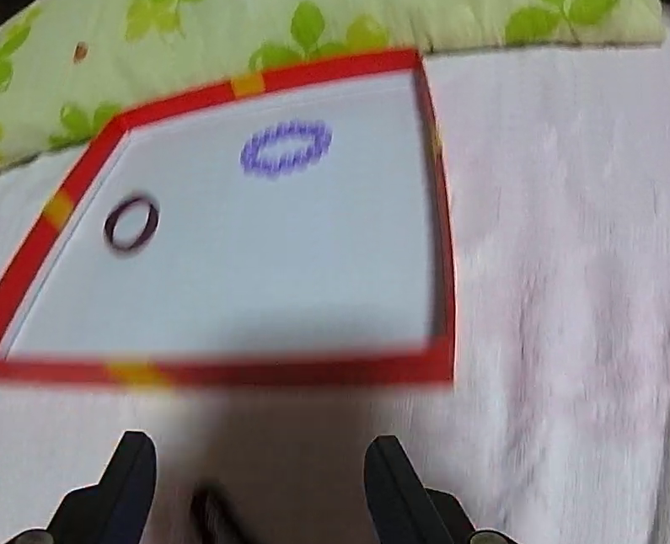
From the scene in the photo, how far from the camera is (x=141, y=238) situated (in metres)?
0.31

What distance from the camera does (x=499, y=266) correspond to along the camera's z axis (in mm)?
247

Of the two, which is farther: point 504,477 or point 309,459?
point 309,459

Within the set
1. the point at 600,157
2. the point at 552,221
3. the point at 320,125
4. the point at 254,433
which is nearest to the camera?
the point at 254,433

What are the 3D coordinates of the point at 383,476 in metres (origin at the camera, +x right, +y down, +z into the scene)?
(0.011, 0.041, 0.100)

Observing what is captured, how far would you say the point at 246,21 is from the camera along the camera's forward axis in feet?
1.32

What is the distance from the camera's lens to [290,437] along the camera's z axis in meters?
0.20

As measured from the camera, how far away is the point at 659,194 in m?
0.26

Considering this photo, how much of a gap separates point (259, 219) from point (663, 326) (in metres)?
0.23

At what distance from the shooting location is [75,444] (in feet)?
0.73

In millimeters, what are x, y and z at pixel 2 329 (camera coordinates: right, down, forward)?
(-206, 34, 275)

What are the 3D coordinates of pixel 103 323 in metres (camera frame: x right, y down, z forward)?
(-0.129, 0.028, 0.269)

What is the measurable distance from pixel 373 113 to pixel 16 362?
27.8cm

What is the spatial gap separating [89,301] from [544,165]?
285 mm

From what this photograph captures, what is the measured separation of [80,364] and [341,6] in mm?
337

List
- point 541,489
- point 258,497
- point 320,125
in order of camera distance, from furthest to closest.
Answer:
point 320,125, point 258,497, point 541,489

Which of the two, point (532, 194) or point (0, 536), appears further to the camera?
point (532, 194)

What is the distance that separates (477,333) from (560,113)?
0.20 meters

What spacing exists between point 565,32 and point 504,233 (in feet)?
0.80

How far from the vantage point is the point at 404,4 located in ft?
1.25

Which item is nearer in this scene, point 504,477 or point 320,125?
point 504,477

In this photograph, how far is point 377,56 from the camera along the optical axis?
369mm

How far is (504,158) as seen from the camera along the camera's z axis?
303 millimetres
